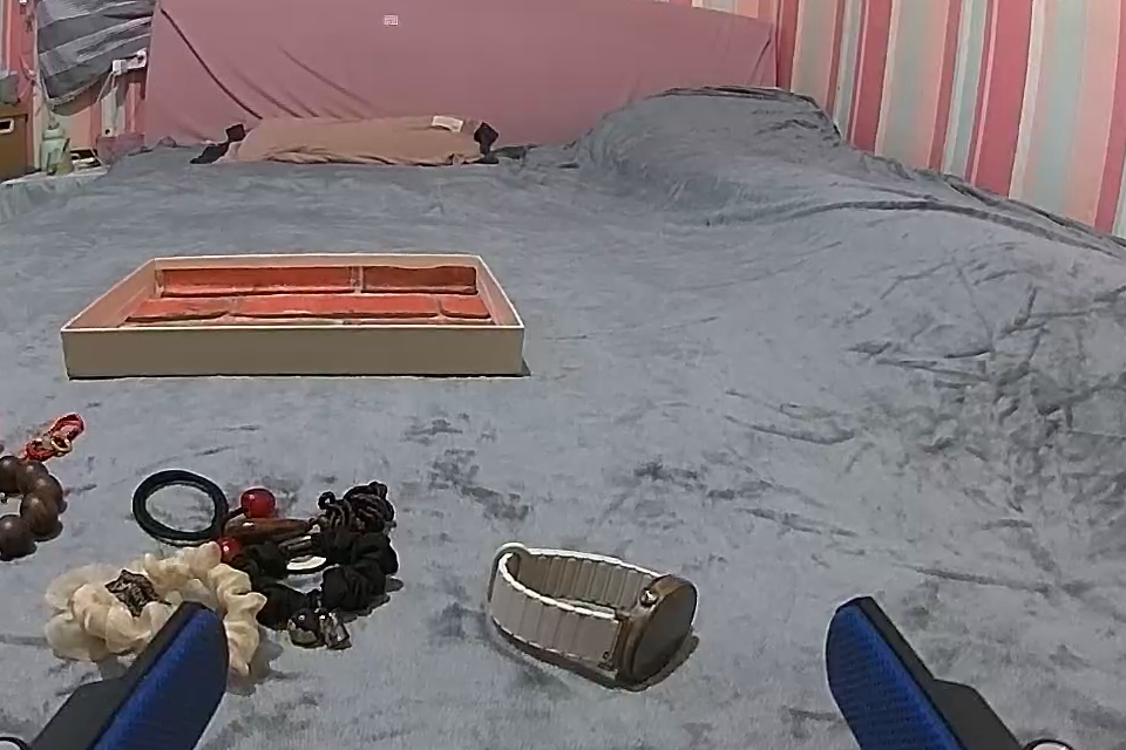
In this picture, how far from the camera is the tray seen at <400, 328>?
The z-distance from the camera to the tray seen at <400, 328> is 479 mm.
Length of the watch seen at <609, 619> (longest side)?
The longest side of the watch seen at <609, 619> is approximately 79 mm.
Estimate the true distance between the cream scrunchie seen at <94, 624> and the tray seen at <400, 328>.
Between the cream scrunchie seen at <94, 624> and the tray seen at <400, 328>, the distance is 310 mm.
